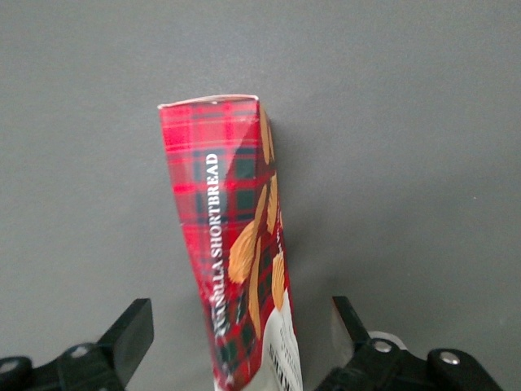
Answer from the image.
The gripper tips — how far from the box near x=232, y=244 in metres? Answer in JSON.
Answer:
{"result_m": 0.049}
